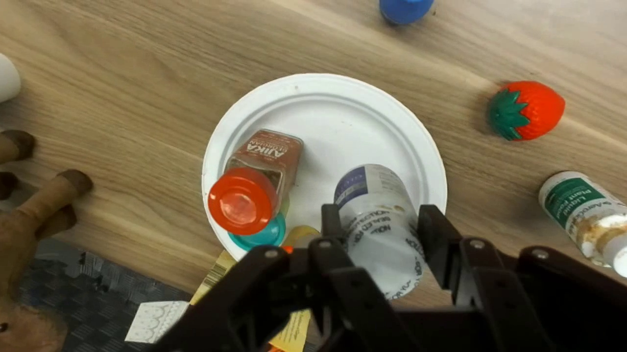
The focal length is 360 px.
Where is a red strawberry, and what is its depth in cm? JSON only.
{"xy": [534, 111], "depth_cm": 24.3}
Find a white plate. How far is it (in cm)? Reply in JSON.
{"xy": [343, 118], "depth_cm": 30.6}
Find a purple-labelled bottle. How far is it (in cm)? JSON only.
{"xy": [384, 230], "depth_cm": 15.2}
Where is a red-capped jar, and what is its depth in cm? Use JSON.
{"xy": [266, 169], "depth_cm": 24.5}
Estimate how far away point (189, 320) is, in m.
0.089
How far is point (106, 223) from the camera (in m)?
0.394
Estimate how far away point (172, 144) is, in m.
0.343
